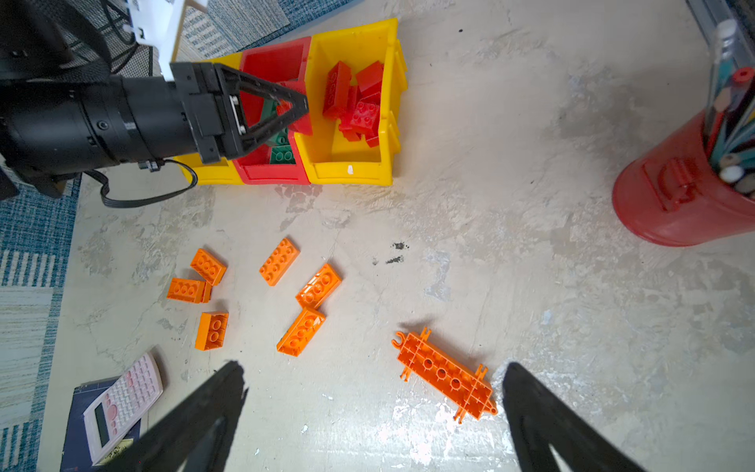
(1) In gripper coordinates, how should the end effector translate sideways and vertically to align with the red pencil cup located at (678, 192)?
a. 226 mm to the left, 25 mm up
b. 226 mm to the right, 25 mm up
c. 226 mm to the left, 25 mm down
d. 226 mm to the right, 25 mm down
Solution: b. 226 mm to the right, 25 mm up
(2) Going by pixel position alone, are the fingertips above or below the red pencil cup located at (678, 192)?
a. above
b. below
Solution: b. below
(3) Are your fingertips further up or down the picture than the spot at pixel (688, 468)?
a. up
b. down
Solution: a. up
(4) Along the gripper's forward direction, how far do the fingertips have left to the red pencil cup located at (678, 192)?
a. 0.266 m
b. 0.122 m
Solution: b. 0.122 m
